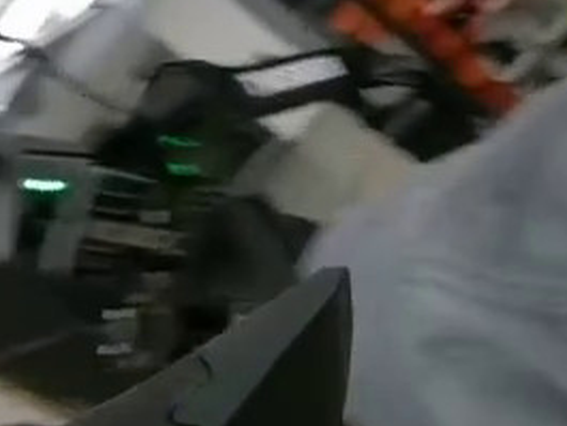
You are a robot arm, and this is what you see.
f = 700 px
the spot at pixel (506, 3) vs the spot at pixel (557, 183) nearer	The spot at pixel (557, 183).
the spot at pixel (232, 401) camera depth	6.7 cm.
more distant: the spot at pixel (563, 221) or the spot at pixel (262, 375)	The spot at pixel (563, 221).
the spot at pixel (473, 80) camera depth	253.5 cm.
